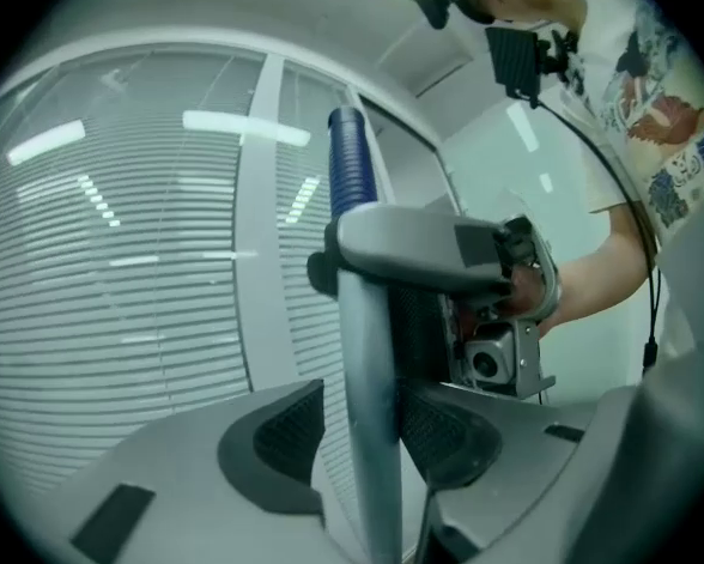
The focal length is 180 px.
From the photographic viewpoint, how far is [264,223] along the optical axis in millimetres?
356

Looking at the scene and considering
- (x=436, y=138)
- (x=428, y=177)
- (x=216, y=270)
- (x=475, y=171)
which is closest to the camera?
(x=216, y=270)

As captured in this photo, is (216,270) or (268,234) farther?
(268,234)

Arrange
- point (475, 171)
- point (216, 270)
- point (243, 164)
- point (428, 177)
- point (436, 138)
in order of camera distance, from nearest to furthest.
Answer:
point (216, 270) → point (243, 164) → point (475, 171) → point (436, 138) → point (428, 177)

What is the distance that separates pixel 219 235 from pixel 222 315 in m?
0.15

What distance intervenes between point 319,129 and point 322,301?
0.61 metres

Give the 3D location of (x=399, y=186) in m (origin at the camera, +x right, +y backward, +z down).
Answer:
(0.654, -2.328, -1.343)

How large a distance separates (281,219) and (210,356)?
31.1 centimetres

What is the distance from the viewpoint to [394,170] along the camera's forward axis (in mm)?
2348

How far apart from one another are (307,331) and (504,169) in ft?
5.15

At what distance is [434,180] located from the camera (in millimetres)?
1873

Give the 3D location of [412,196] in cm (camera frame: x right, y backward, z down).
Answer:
(77.9, -217.1, -111.0)

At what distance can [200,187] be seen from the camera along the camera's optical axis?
0.949 ft

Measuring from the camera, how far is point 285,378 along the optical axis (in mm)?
304

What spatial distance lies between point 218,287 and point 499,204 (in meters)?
1.57

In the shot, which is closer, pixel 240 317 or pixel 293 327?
pixel 240 317

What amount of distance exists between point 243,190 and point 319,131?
0.41 m

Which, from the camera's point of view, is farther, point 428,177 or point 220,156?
point 428,177

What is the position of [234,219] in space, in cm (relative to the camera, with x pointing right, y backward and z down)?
(-23.8, -32.1, -12.8)

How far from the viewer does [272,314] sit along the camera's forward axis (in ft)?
1.06

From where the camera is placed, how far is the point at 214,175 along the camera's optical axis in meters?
0.31

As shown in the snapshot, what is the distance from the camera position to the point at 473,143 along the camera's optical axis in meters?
1.06

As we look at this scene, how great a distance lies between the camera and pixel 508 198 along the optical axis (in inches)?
37.45
